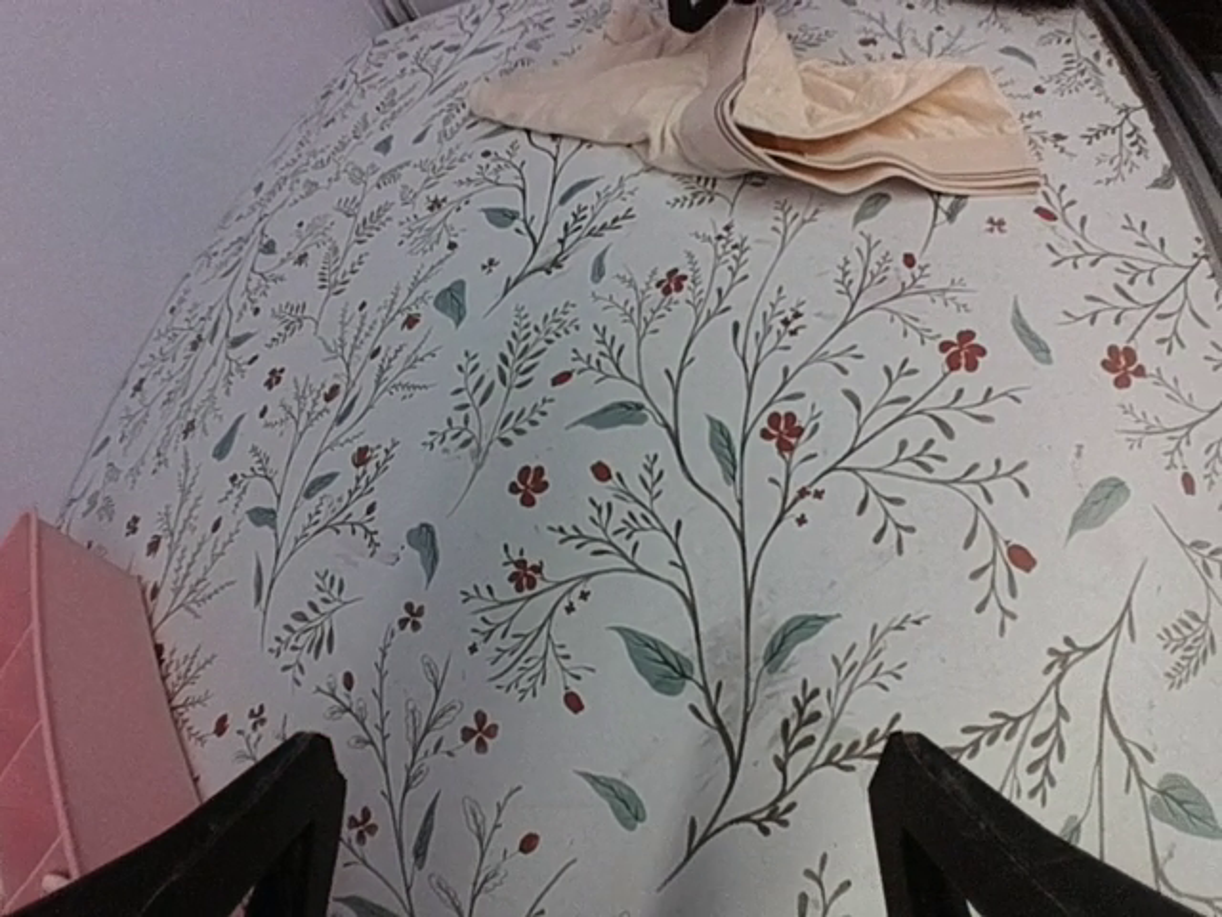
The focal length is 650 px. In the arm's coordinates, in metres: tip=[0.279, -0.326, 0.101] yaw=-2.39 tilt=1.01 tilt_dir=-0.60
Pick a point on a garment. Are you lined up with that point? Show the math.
Garment: pixel (718, 100)
Spot straight below the gripper: (718, 784)
Offset right in the image ≈ 0.034 m
Offset up in the image ≈ 0.272 m
Image right, in the arm's axes = (cos(yaw), sin(yaw)) = (cos(-2.39), sin(-2.39)) = (-0.731, -0.683)
Image up, in the arm's axes = (-sin(yaw), cos(yaw)) = (0.683, -0.731)
Move = offset right × image right + offset up × image up = 0.034 × (-0.731, -0.683) + 0.272 × (0.683, -0.731) = (0.161, -0.222) m
Target = tip + move = (0.279, -0.326) + (0.161, -0.222) = (0.440, -0.548) m
Distance to move = √(0.161² + (-0.222)²) = 0.274 m
Lined up (within 0.02 m)? 0.274 ≥ 0.02, so no
